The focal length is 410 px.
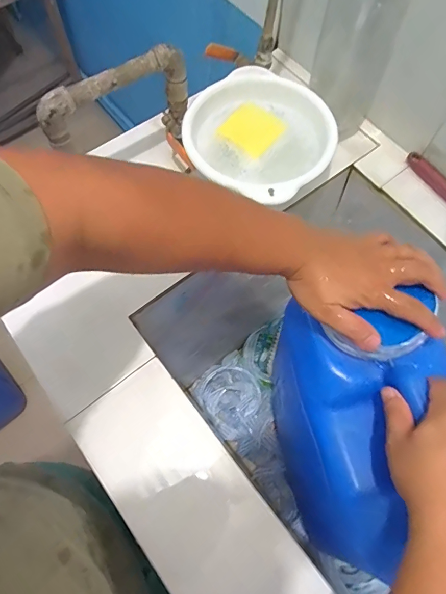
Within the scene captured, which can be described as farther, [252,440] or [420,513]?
[252,440]

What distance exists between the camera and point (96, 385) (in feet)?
1.600

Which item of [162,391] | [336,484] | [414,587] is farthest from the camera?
[162,391]

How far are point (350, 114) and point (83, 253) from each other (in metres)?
0.511

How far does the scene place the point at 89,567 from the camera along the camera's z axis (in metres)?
0.348

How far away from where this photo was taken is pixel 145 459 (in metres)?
0.460

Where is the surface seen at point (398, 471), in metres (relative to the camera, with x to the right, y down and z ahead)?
(0.141, 0.140, 0.325)

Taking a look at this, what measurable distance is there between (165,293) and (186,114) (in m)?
0.244

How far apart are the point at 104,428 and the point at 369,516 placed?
11.60 inches

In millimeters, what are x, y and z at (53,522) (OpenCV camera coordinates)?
(-149, 199, 356)

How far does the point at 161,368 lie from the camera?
1.637 feet

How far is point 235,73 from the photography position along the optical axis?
59.1cm

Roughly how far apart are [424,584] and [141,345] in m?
0.360

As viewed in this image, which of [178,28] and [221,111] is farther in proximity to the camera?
[178,28]

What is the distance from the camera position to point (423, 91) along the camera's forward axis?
0.619m

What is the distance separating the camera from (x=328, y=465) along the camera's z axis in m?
0.447

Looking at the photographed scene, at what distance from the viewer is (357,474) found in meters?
0.408

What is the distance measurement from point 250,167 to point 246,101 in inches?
4.54

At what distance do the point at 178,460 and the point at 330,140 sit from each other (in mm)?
442

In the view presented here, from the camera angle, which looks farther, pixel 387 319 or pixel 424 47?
pixel 424 47

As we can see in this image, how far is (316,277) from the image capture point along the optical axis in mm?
389

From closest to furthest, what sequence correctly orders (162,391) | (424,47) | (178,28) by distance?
1. (162,391)
2. (424,47)
3. (178,28)

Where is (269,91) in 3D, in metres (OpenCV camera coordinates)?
(0.068, -0.301, 0.593)
